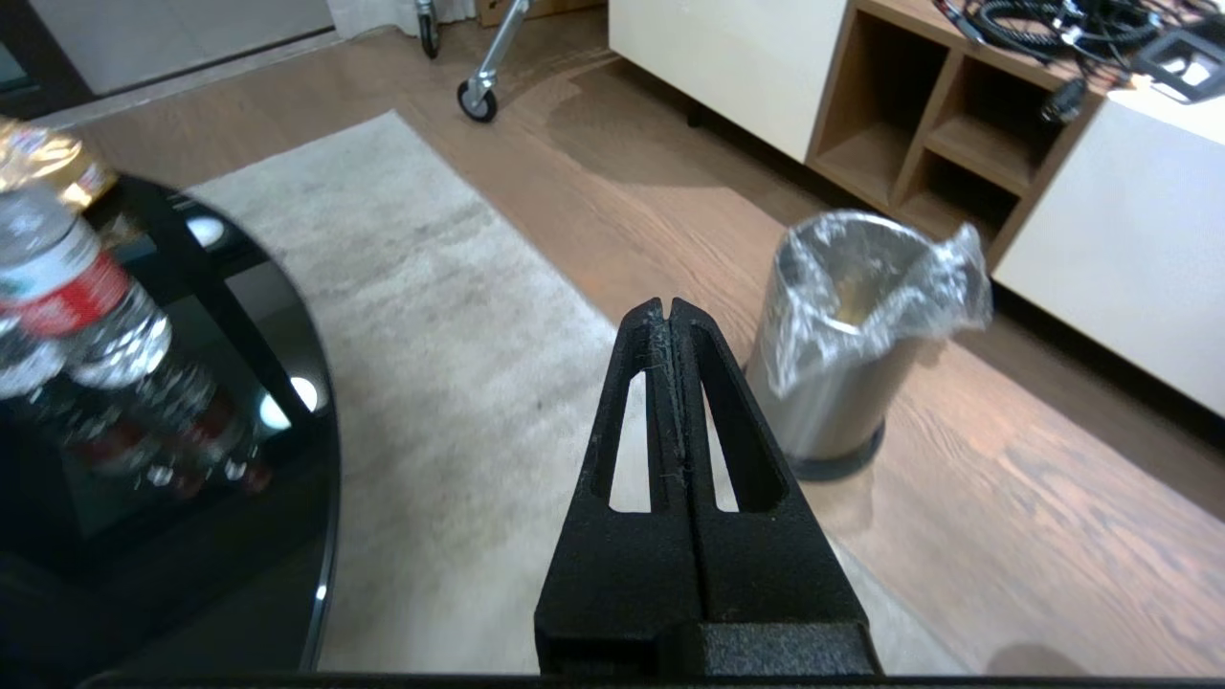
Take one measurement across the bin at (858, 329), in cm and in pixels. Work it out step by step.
True size ≈ 19.8 cm
Opposite edges: (773, 258), (909, 372)
Size in the image = √((909 - 773)² + (372 - 258)²) = 177 px
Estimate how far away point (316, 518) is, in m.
0.340
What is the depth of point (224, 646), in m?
0.298
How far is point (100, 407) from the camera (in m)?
0.391
